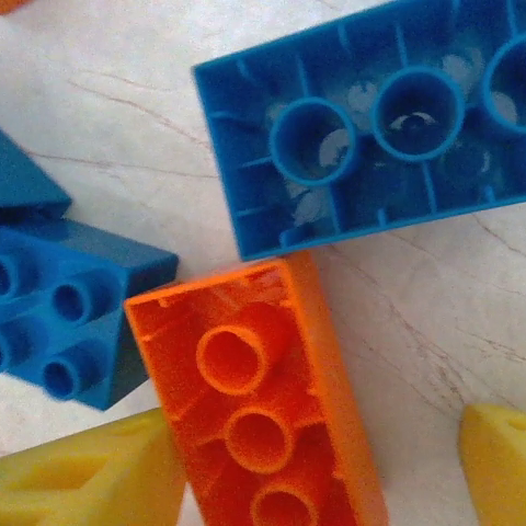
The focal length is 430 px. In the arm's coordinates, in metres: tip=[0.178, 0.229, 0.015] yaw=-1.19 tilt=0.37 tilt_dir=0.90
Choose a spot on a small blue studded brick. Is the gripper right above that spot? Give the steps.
Small blue studded brick: pixel (60, 307)
Spot straight below the gripper: (325, 426)
Gap right in the image ~ -0.046 m
Gap up in the image ~ 0.029 m
Image right, in the arm's axes = (cos(yaw), sin(yaw)) = (cos(-1.19), sin(-1.19)) = (0.372, -0.928)
Image up, in the arm's axes = (-sin(yaw), cos(yaw)) = (0.928, 0.372)
Move = gap right * image right + gap up * image up = -0.046 * (0.372, -0.928) + 0.029 * (0.928, 0.372) = (0.010, 0.053) m
Goal = tip + move = (0.178, 0.229) + (0.010, 0.053) = (0.188, 0.282) m
Distance to move = sqrt(0.010**2 + 0.053**2) = 0.054 m
Lined up (within 0.02 m)? 0.054 >= 0.02, so no
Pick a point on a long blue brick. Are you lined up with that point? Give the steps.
Long blue brick: pixel (433, 121)
Spot straight below the gripper: (325, 426)
Gap right in the image ~ 0.021 m
Gap up in the image ~ 0.064 m
Image right, in the arm's axes = (cos(yaw), sin(yaw)) = (cos(-1.19), sin(-1.19)) = (0.372, -0.928)
Image up, in the arm's axes = (-sin(yaw), cos(yaw)) = (0.928, 0.372)
Move = gap right * image right + gap up * image up = 0.021 * (0.372, -0.928) + 0.064 * (0.928, 0.372) = (0.067, 0.004) m
Goal = tip + move = (0.178, 0.229) + (0.067, 0.004) = (0.245, 0.233) m
Distance to move = sqrt(0.067**2 + 0.004**2) = 0.067 m
Lined up (within 0.02 m)? 0.067 >= 0.02, so no
